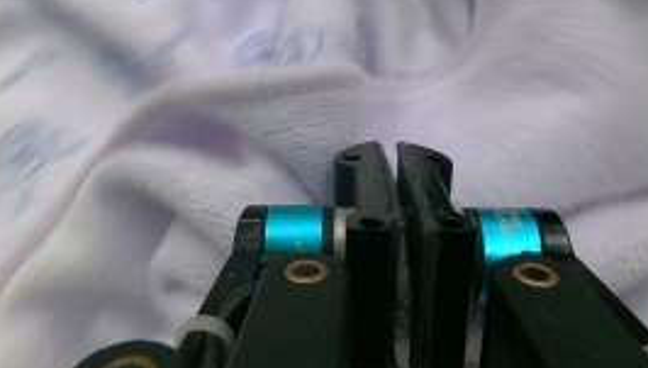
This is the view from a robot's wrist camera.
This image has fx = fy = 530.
1. Do you see a lavender garment anywhere? Return a boolean.
True
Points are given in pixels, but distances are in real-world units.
2. Kindly provide the distance between the spot at (488, 359) and the spot at (442, 240). Roughly is fine.
About 18 millimetres, straight-line.
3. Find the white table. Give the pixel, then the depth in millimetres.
I don't see the white table anywhere in the frame.
